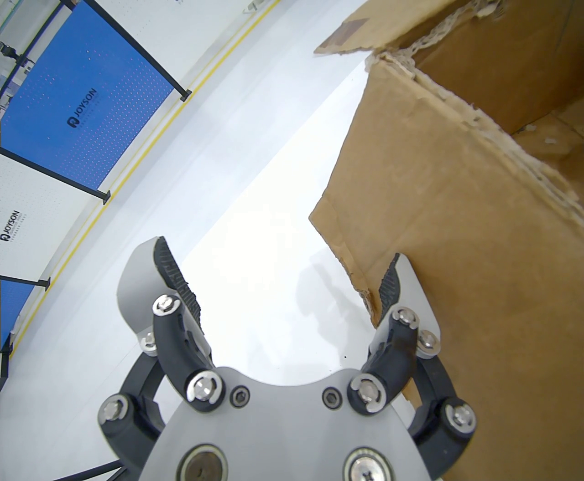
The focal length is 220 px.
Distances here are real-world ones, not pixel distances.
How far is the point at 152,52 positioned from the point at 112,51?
0.324 m

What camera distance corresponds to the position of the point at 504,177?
0.223 feet

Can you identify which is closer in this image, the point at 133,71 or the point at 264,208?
the point at 264,208

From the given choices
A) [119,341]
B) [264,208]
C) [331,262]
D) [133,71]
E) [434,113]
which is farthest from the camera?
[133,71]

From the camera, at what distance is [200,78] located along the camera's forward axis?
2146mm

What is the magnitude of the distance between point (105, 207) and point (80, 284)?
0.829m

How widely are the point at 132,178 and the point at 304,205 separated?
2512 millimetres

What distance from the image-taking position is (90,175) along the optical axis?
6.997 feet

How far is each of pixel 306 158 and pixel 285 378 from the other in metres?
0.286

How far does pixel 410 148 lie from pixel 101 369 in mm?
2188

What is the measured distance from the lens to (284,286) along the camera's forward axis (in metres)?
0.268

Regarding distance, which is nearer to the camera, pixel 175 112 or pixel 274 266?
pixel 274 266

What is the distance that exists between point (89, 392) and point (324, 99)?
2.600 meters

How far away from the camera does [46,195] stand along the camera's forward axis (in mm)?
2042

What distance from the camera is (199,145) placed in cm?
176.7

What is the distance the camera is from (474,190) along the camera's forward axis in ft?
0.257

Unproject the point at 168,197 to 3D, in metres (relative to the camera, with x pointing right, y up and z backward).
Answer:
(-0.921, 0.382, -1.739)

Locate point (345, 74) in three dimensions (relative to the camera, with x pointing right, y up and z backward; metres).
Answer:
(0.378, 1.030, -1.275)

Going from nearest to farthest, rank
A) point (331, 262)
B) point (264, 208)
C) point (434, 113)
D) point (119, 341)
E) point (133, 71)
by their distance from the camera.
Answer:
point (434, 113), point (331, 262), point (264, 208), point (119, 341), point (133, 71)

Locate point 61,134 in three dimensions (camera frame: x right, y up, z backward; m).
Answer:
(-2.014, 1.013, -1.826)

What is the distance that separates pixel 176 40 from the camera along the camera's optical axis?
1912 millimetres

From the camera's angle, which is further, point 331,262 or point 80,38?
point 80,38

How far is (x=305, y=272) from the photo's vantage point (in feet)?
0.859
